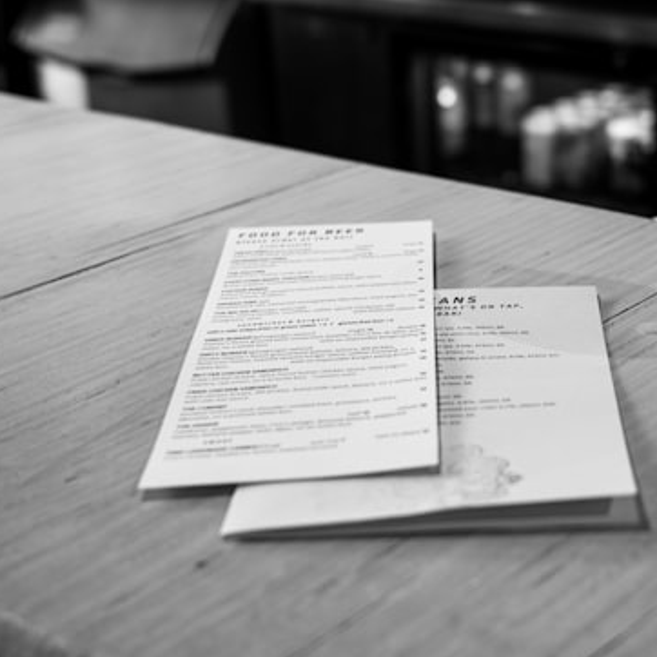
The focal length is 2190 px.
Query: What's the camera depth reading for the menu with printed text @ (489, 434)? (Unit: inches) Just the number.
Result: 31.2
